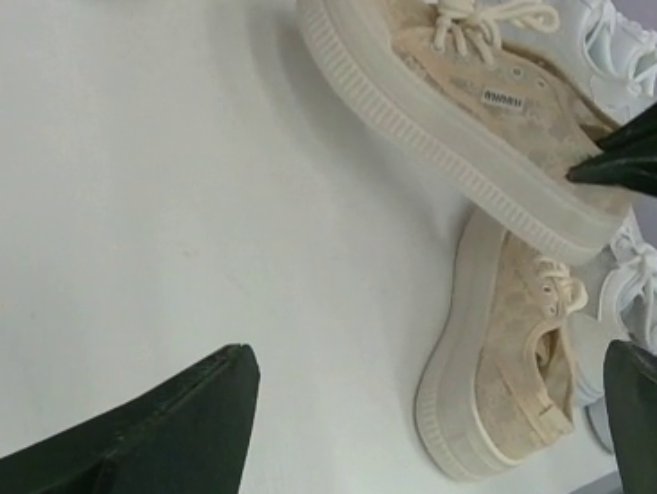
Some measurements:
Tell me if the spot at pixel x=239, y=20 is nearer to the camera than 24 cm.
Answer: Nope.
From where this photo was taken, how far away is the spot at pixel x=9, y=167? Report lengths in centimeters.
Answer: 34.1 cm.
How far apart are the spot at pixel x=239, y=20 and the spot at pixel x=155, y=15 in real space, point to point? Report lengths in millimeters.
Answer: 64 mm.
